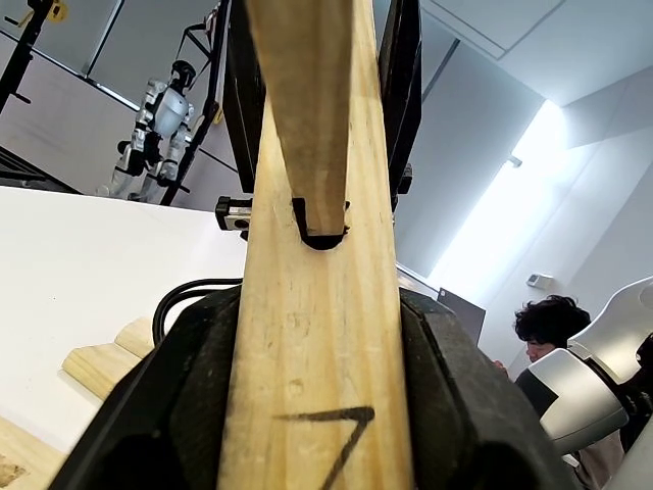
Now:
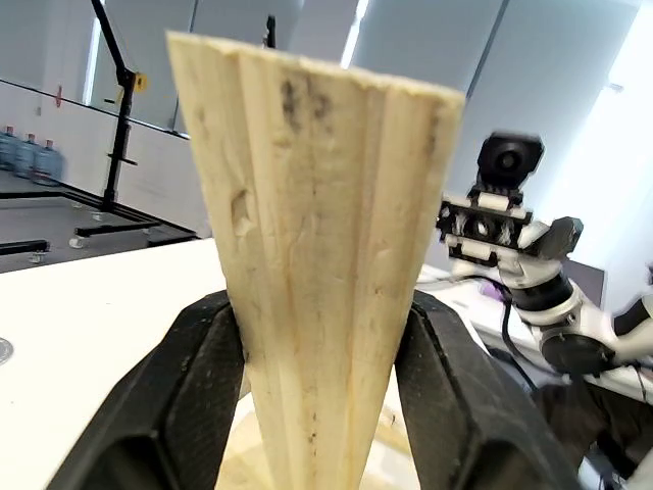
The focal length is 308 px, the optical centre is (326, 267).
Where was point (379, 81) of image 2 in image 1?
moved
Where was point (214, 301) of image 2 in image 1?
on the gripper
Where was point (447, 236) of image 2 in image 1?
hidden
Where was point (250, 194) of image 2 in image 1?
moved
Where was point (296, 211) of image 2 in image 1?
moved
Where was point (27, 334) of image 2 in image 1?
out of view
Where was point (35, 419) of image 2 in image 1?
out of view
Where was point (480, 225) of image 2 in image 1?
hidden
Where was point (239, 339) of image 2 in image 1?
on the gripper
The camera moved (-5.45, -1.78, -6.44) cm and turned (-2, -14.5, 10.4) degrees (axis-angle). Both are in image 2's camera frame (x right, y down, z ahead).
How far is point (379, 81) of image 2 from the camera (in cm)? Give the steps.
Match in image 1: it moved, so can't triangulate
Depth by eye ≈ 4.8 cm
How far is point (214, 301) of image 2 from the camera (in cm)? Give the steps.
Match in image 1: it moves with the camera, so can't triangulate
Depth by eye ≈ 7.7 cm
